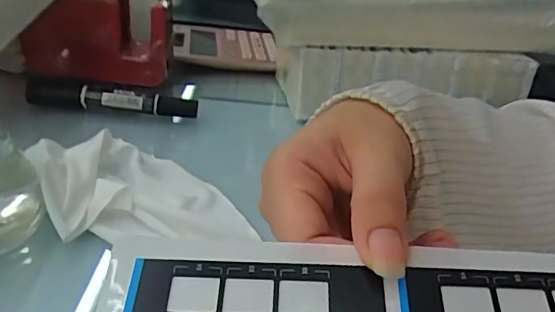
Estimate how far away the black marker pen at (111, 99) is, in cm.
45.9
